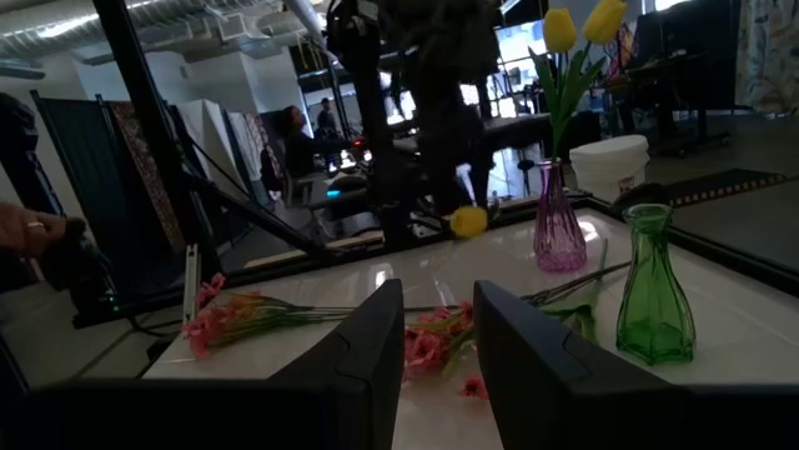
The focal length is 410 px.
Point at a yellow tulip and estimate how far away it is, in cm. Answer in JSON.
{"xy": [558, 25], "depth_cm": 45.9}
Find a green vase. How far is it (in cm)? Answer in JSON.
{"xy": [656, 333], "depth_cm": 34.1}
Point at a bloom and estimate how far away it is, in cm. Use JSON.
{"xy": [470, 218], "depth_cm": 46.8}
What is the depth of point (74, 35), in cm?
388.1
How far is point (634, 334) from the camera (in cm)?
35.5
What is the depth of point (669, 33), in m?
4.334
